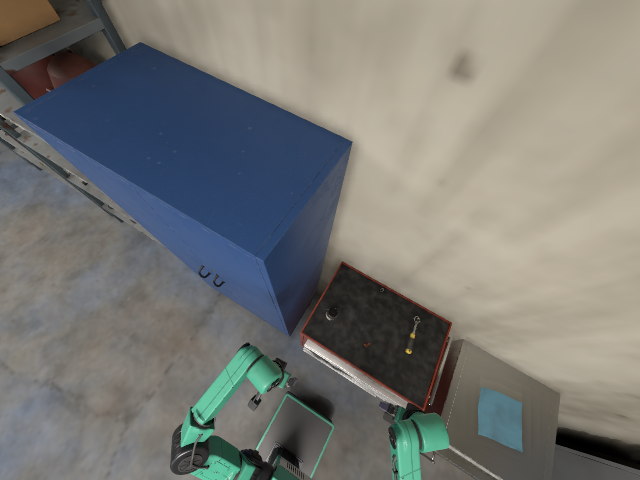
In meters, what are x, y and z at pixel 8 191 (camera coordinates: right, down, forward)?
(-3.190, -0.497, 2.597)

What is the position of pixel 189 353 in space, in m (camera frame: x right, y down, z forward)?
(-1.066, 0.927, 2.071)

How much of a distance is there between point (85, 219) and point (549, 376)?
12.507 ft

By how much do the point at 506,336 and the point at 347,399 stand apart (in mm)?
1328

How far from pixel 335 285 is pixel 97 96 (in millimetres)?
1215

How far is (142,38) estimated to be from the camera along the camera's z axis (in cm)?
87.9

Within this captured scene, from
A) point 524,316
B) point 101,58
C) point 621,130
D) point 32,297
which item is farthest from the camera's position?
point 32,297

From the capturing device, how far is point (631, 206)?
51.9cm

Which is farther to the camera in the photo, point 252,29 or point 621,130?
point 252,29

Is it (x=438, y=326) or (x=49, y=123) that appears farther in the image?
(x=438, y=326)

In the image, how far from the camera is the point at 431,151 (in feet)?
2.14

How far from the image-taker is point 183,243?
3.297 feet

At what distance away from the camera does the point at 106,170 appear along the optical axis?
671mm

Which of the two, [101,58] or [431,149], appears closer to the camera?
[431,149]

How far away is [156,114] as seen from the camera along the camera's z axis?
0.74 meters

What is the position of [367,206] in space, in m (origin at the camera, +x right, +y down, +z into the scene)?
(0.181, -0.127, 0.965)

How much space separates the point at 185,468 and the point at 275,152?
84.2 centimetres

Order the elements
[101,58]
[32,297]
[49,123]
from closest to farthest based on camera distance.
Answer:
[49,123], [101,58], [32,297]

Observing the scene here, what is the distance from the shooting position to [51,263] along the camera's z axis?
7.575 ft

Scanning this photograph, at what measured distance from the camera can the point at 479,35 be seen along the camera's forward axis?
0.44 meters

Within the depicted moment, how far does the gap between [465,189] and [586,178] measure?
227 mm

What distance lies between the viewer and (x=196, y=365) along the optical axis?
203.7 cm

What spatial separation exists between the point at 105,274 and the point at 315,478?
7.899ft
